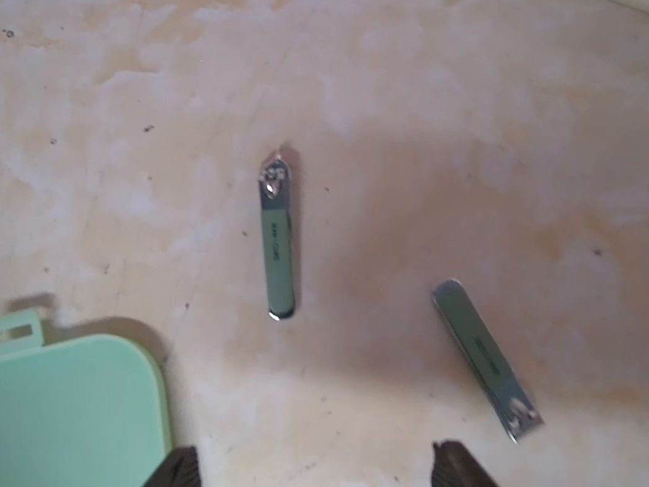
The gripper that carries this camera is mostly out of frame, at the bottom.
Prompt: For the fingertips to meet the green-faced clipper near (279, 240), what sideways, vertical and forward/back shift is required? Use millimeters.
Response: left 12; up 15; forward 89

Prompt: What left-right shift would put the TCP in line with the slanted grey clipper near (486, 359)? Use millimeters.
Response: right 67

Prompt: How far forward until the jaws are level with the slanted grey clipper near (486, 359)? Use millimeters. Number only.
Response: 62

